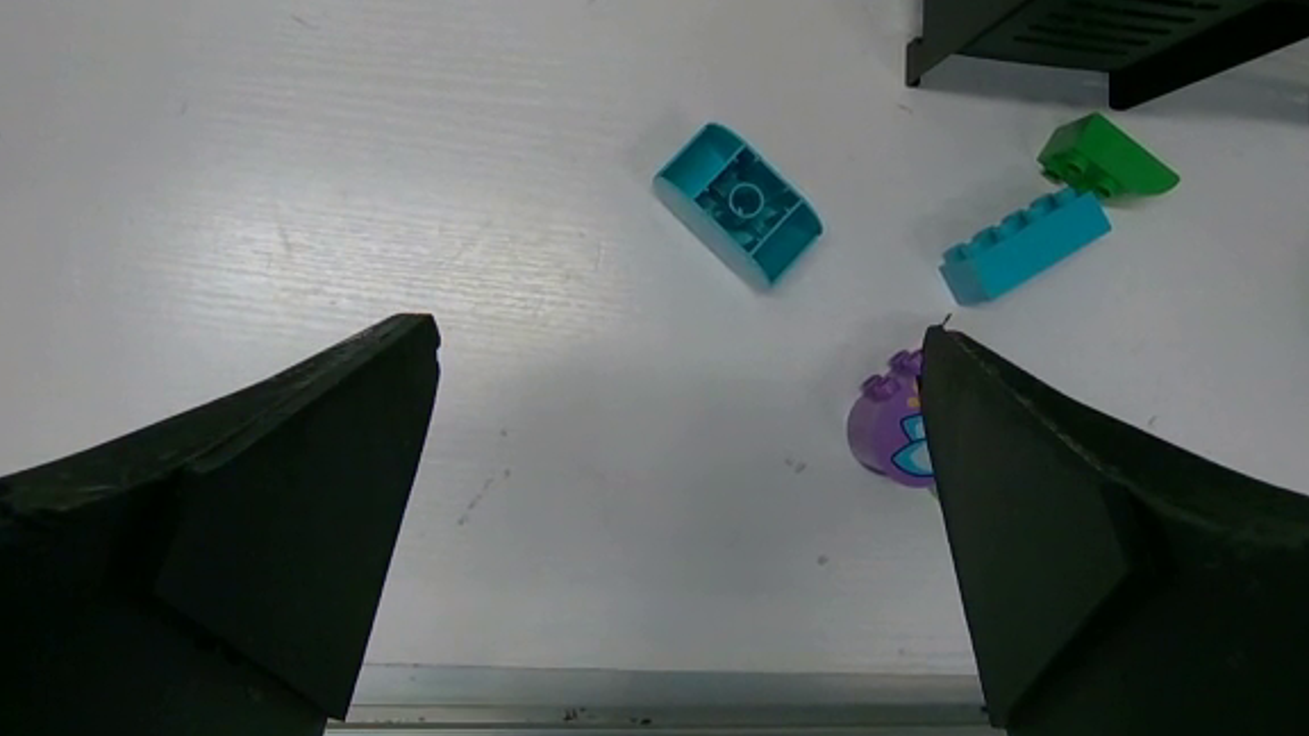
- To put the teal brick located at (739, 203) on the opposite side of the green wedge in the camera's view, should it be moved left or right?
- Right.
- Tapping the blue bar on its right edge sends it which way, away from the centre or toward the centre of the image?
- Toward the centre.
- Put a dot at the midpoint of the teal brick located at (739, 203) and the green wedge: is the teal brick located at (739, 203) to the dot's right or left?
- Left.
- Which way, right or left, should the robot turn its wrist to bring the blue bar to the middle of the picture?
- Right.
